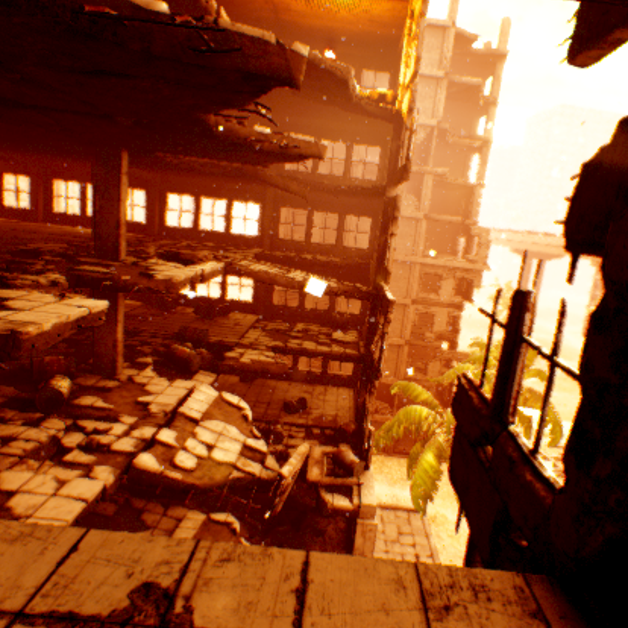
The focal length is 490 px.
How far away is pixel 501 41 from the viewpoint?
1423 inches

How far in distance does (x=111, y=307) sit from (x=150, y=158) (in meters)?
4.26

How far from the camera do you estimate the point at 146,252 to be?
14.7 meters

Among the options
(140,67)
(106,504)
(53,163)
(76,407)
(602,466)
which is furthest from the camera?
(53,163)

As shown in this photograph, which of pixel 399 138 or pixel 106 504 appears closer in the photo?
pixel 106 504

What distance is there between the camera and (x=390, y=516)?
28789 mm

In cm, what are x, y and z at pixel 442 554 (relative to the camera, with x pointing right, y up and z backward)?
(711, -1326, -2612)

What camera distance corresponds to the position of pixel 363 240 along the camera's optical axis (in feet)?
115

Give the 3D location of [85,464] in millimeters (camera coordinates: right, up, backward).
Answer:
(-3976, -2660, -8781)

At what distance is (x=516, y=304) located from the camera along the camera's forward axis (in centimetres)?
393

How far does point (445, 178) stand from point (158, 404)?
103ft

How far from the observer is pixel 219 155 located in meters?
10.3

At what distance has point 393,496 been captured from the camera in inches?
1237

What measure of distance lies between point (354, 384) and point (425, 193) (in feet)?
56.2

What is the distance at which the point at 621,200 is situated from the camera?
2505 mm

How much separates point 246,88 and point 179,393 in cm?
913

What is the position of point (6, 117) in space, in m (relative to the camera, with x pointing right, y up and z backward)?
(-4.99, 3.20, -8.35)

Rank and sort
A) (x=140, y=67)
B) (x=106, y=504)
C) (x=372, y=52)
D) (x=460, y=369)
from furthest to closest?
(x=460, y=369)
(x=372, y=52)
(x=106, y=504)
(x=140, y=67)

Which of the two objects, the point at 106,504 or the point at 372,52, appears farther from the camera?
the point at 372,52

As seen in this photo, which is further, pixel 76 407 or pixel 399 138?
pixel 399 138

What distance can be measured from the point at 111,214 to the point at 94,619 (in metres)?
11.5

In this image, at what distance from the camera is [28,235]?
16.3m

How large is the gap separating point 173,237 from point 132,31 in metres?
19.2
